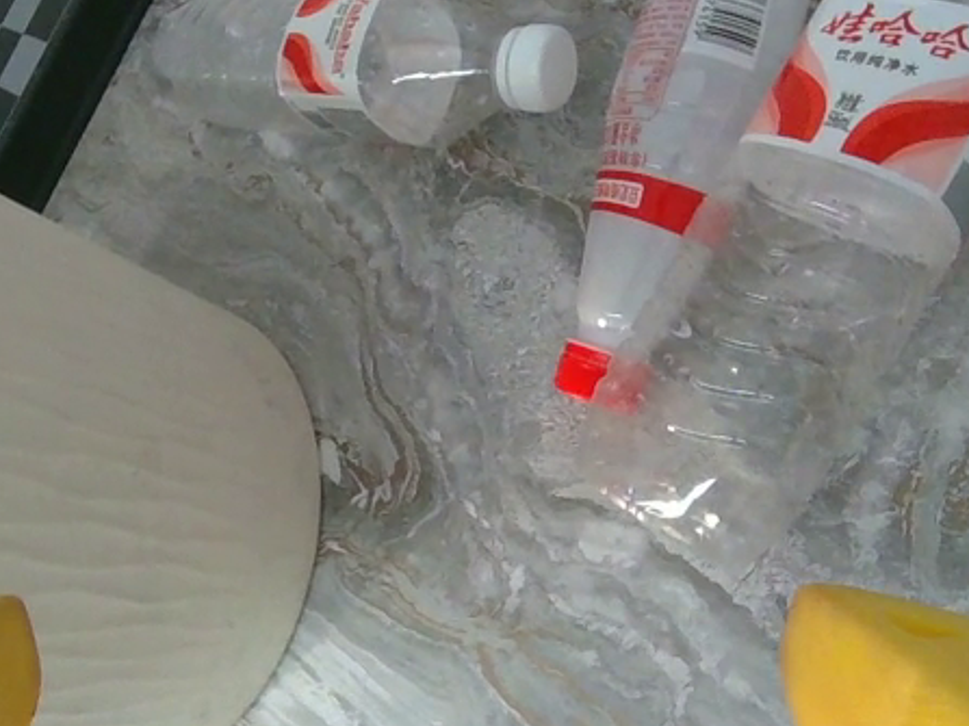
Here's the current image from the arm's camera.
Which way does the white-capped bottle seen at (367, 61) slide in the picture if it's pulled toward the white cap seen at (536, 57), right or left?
right
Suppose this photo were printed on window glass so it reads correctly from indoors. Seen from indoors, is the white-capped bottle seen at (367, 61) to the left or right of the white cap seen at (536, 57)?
left
